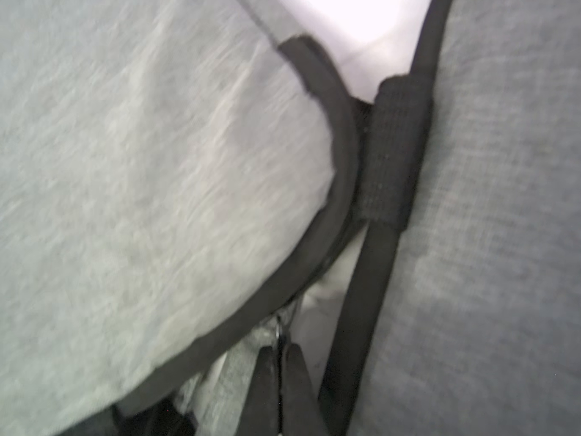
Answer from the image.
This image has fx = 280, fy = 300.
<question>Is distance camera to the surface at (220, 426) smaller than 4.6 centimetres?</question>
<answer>nope</answer>
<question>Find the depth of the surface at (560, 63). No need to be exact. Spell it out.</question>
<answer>eight centimetres</answer>
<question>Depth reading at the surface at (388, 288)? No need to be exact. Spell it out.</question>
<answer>nine centimetres</answer>
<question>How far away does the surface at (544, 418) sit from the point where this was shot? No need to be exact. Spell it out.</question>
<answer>seven centimetres</answer>
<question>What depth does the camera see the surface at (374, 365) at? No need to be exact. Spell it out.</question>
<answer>nine centimetres</answer>
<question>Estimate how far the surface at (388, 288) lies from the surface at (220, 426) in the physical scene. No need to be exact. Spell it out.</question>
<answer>eight centimetres</answer>
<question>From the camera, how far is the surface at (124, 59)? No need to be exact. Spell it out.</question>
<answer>twelve centimetres</answer>
